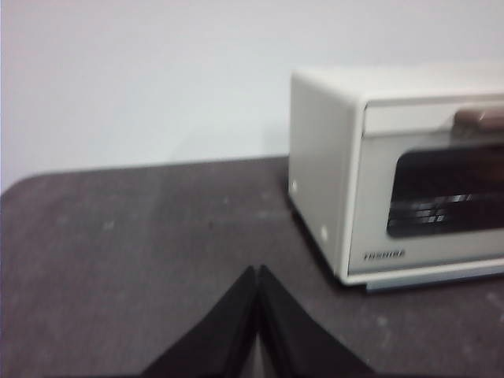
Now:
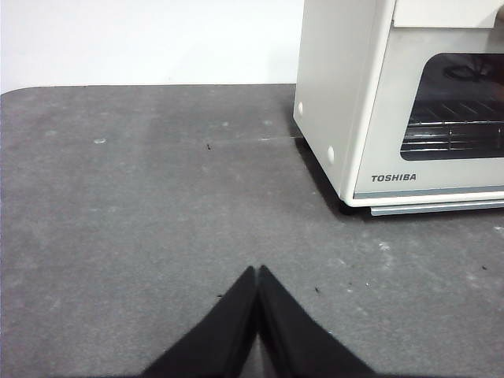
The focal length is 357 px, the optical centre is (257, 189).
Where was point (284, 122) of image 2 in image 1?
[280, 195]
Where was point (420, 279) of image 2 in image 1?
[419, 354]
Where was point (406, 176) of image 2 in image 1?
[396, 252]
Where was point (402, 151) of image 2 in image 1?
[389, 232]
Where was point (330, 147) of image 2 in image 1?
[323, 226]
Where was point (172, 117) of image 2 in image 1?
[176, 196]
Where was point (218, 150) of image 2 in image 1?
[220, 227]
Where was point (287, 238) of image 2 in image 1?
hidden
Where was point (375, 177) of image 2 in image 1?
[366, 256]
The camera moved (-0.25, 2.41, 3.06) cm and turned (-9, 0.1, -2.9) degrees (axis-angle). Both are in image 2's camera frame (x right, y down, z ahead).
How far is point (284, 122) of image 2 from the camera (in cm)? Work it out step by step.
In image 1: (280, 195)
Lens distortion: small
Corrected for the turn = (280, 195) rotated by (9, -0.1, 2.9) degrees = (281, 140)
Shift in y = 140 - 122 = 18 px
Pixels from centre = 140 - 189 = -49 px
Depth = (focal length * move down - pixels from centre * move ahead) / shift = (357 * 2.41 - (-49) * 3.06) / 18 = (860.37 - (-149.94)) / 18 = 1010.31 / 18 = 56.1 cm
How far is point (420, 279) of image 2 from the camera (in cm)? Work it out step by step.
In image 1: (419, 354)
Lens distortion: small
Corrected for the turn = (419, 354) rotated by (9, -0.1, 2.9) degrees = (402, 297)
Shift in x = 402 - 420 = -18 px
Pixels from centre = 402 - 257 = 145 px
Depth = (focal length * move right - pixels from centre * move ahead) / shift = (357 * (-0.25) - 145 * 3.06) / (-18) = (-89.25 - 443.7) / (-18) = -532.95 / (-18) = 29.6 cm
